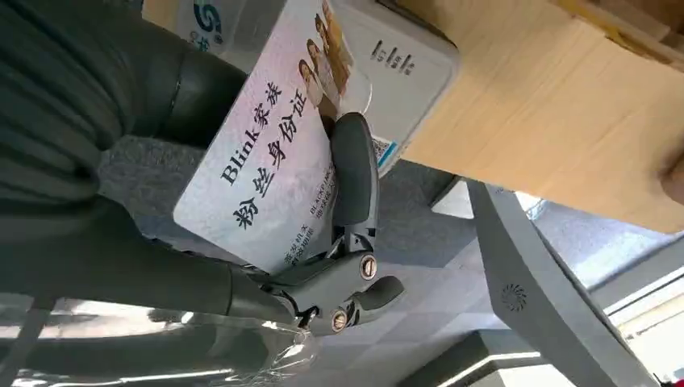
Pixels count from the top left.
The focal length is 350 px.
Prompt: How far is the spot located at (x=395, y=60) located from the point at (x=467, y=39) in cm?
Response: 5.9cm

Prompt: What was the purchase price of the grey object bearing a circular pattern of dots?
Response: The photo cannot show that.

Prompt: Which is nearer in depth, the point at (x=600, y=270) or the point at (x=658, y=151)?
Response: the point at (x=658, y=151)

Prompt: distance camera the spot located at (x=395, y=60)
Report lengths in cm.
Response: 15.8cm

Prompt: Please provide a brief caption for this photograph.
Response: Black gripper holding a Blink fan card

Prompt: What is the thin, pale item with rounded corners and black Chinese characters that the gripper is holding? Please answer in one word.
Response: Card

